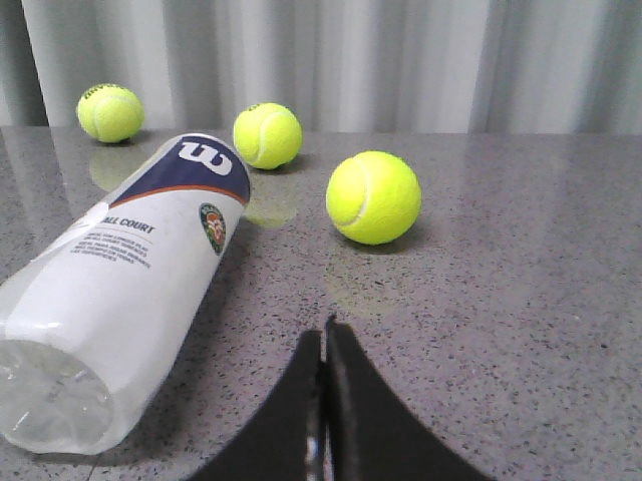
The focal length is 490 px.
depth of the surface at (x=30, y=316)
171 millimetres
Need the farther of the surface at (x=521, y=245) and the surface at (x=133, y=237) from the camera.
the surface at (x=521, y=245)
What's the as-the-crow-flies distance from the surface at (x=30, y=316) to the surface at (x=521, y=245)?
318 millimetres
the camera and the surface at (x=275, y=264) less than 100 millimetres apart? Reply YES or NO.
NO
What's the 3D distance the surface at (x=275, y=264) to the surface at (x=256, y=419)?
261 millimetres
